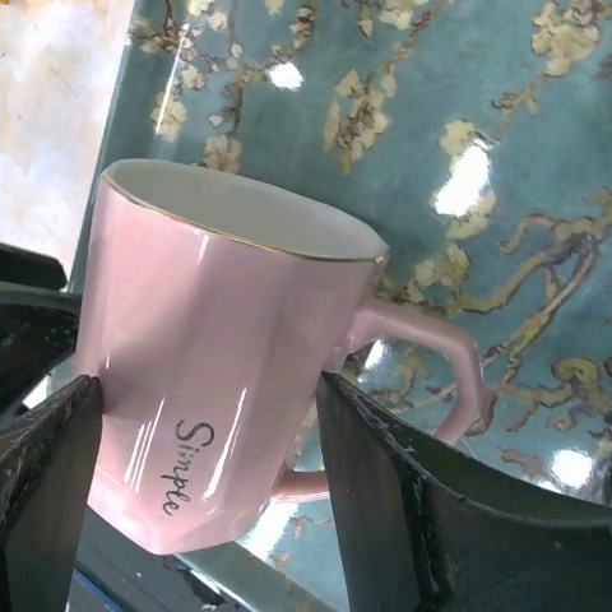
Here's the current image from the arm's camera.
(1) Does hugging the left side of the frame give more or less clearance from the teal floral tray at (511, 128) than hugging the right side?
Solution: More.
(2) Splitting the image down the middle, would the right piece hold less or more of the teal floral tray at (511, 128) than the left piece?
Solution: More.
